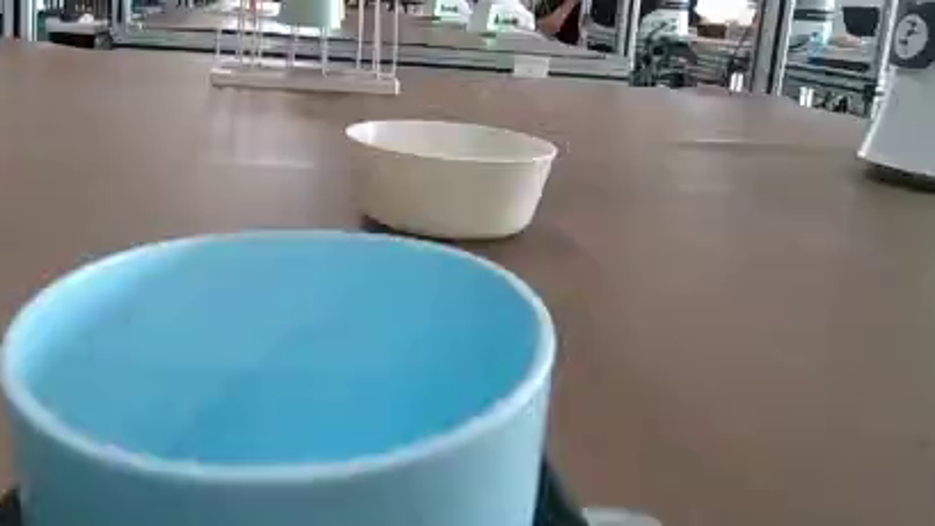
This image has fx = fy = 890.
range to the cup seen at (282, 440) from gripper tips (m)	0.008
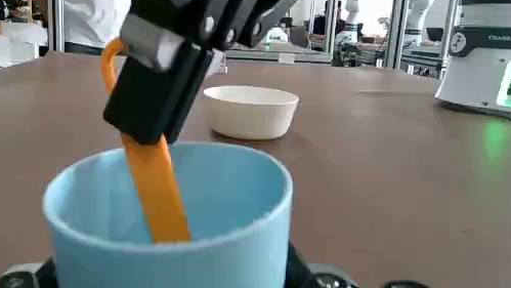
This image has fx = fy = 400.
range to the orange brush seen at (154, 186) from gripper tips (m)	0.030
